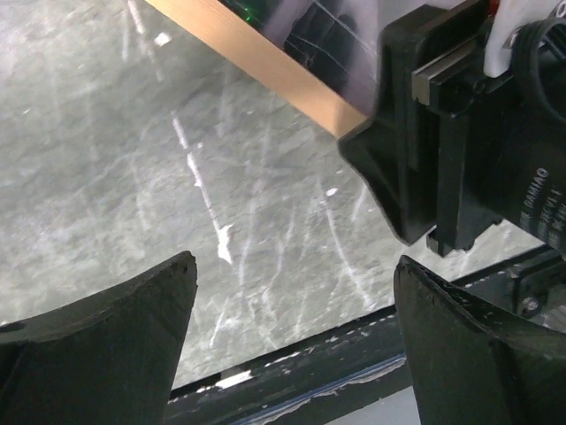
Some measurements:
| camera-to-spot at pixel (65, 291) distance (mm) | 261 |
| depth reading for the spot at pixel (47, 170) (mm) | 224 |
| depth reading for the spot at pixel (287, 109) (mm) | 240 |
